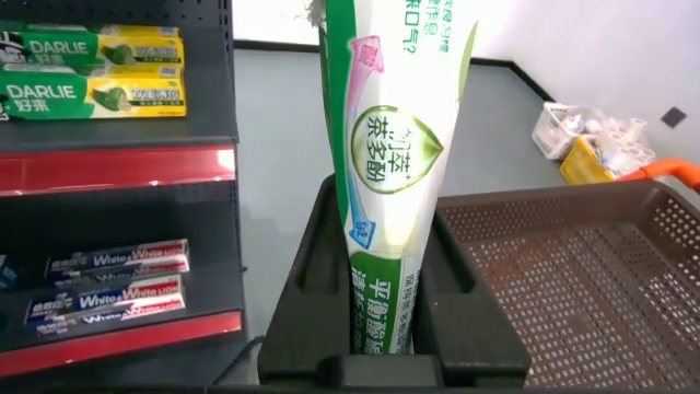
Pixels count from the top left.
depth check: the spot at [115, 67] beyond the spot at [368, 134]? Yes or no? yes
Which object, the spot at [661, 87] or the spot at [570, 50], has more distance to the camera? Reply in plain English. That would be the spot at [570, 50].
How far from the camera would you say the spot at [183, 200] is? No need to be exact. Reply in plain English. I'd say 84 cm.
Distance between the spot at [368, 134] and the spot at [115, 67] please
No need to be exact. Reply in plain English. Roughly 43 cm.
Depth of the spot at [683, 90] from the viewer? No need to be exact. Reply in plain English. Roughly 188 cm.
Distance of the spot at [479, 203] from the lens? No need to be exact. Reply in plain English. About 52 cm.
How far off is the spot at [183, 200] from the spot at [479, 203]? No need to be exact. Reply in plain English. 66 cm or so.
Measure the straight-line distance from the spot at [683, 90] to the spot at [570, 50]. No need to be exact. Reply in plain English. The distance is about 77 cm.
